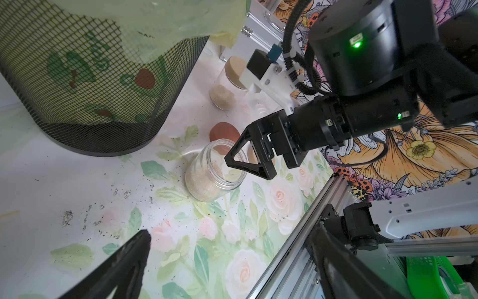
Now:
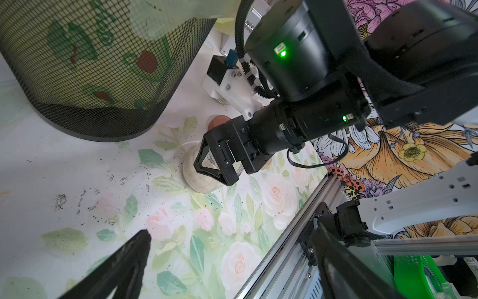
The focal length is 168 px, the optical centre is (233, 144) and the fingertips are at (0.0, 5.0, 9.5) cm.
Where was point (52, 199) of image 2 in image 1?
[59, 216]
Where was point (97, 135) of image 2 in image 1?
[100, 151]
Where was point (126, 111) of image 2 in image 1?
[127, 125]
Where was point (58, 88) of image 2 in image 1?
[61, 110]
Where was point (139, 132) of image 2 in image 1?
[141, 145]
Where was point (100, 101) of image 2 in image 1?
[102, 117]
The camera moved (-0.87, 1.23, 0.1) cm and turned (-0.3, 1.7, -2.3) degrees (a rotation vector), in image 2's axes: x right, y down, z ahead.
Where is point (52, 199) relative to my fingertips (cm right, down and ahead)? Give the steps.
In image 1: (59, 216)
Lens distortion: small, but non-square pixels can throw off triangulation
Depth by eye ~ 20.5 cm
Right of the camera ~ -22.2 cm
Down from the camera ~ 6.3 cm
Offset = (right, down, depth) - fingertips = (-22.2, 6.3, 20.5) - (0.0, 5.0, 9.5) = (-22.2, 1.3, 11.0) cm
Between the fingers? no
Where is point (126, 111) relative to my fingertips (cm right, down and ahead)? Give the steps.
In image 1: (127, 125)
Lens distortion: small
Without the rotation = (127, 125) rotated by (0.3, -1.7, 2.3) degrees = (121, 119)
Shift in y = 119 - 111 = 8 px, too small to triangulate
Depth by eye ~ 25.3 cm
Right of the camera ~ -16.2 cm
Down from the camera ~ -4.7 cm
Offset = (right, down, depth) - fingertips = (-16.2, -4.7, 25.3) - (0.0, 5.0, 9.5) = (-16.2, -9.7, 15.8) cm
Between the fingers? no
